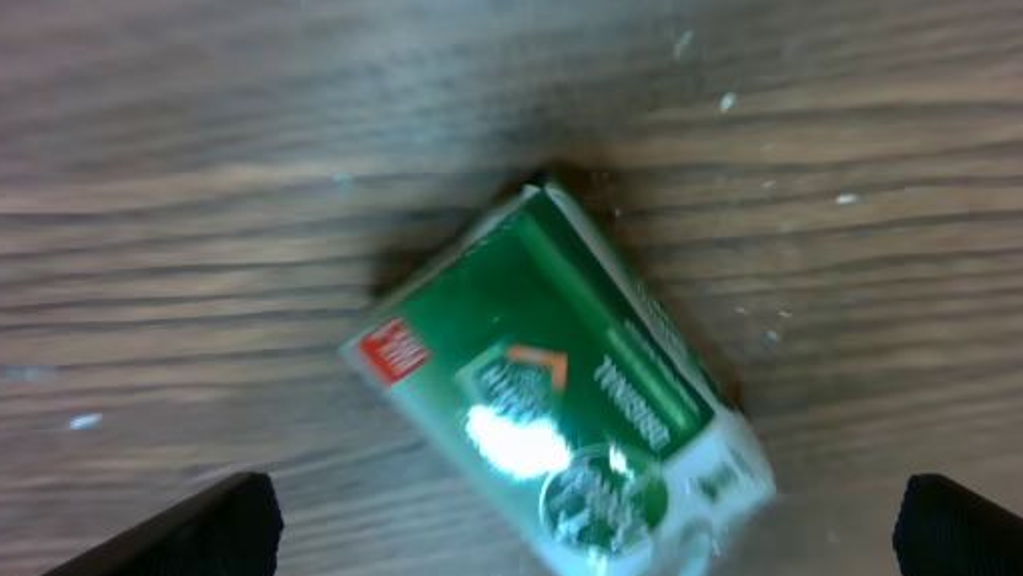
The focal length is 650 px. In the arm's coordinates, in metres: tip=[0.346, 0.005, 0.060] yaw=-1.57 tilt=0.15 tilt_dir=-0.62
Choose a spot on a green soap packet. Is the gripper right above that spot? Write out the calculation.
Green soap packet: pixel (524, 350)
Going straight down, the gripper lands at: (561, 392)
Offset right in the image ≈ -0.007 m
Offset up in the image ≈ 0.009 m
Image right, in the arm's axes = (cos(yaw), sin(yaw)) = (cos(-1.57), sin(-1.57)) = (0.001, -1.000)
Image up, in the arm's axes = (-sin(yaw), cos(yaw)) = (1.000, 0.001)
Move = offset right * image right + offset up * image up = -0.007 * (0.001, -1.000) + 0.009 * (1.000, 0.001) = (0.009, 0.007) m
Goal = tip + move = (0.346, 0.005) + (0.009, 0.007) = (0.355, 0.012) m
Length of the move = sqrt(0.009^2 + 0.007^2) = 0.011 m
Lined up (within 0.02 m)? 0.011 < 0.02, so yes
